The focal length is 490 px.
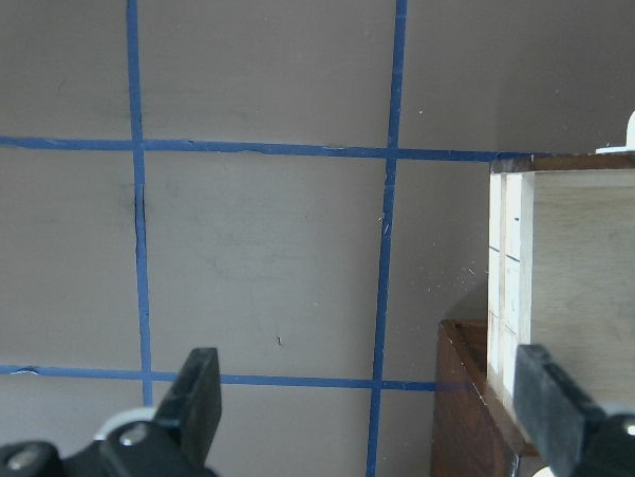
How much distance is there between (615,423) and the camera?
0.10 metres

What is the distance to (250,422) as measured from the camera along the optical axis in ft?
1.73

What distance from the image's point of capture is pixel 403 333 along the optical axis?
0.50 m

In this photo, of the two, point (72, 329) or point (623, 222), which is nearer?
point (623, 222)

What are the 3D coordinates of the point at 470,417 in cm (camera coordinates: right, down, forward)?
(11.9, 13.9, 38.2)

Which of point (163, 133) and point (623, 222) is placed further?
point (163, 133)

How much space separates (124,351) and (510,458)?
1.254 feet

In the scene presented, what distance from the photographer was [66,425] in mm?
534

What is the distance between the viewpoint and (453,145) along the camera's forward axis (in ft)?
1.50

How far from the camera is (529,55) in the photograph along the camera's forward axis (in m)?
0.44

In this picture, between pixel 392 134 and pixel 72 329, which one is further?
pixel 72 329

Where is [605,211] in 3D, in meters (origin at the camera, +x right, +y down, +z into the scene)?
(0.208, -0.020, 0.350)

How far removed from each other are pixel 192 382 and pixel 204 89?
380 millimetres

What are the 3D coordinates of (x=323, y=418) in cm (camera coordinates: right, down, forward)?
(0.7, 18.9, 52.2)

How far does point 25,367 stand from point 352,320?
342 mm

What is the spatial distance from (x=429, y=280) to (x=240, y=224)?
0.19 metres

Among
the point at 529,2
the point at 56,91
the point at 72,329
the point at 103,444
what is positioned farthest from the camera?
the point at 72,329

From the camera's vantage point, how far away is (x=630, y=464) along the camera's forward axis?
81 millimetres

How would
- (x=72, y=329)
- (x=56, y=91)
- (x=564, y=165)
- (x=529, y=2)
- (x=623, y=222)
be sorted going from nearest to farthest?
(x=564, y=165)
(x=623, y=222)
(x=529, y=2)
(x=56, y=91)
(x=72, y=329)

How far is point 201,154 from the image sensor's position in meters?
0.47

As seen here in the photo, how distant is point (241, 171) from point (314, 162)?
0.229 ft

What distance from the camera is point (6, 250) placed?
0.49m

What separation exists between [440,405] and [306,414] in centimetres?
13.8
